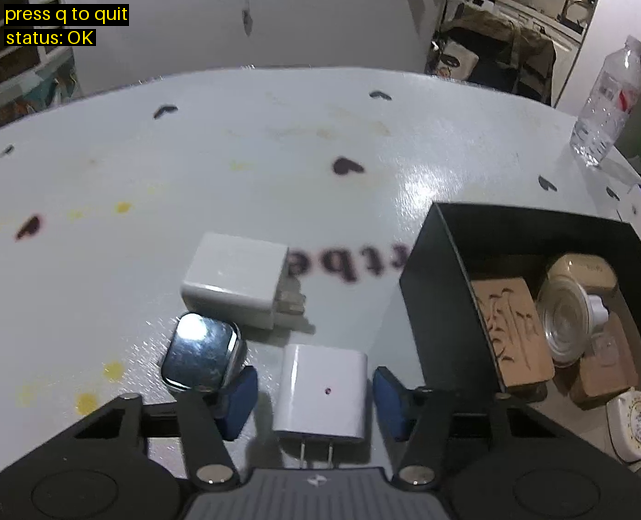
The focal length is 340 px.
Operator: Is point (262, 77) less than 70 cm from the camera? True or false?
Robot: True.
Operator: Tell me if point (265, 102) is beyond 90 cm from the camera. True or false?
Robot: False.
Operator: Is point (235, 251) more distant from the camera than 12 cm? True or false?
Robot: True.
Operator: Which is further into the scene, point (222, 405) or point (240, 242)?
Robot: Point (240, 242).
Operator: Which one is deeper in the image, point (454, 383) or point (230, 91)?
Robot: Point (230, 91).
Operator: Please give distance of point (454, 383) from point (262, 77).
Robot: 40.9 cm.
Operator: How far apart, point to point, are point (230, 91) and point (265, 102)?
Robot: 5.6 cm.
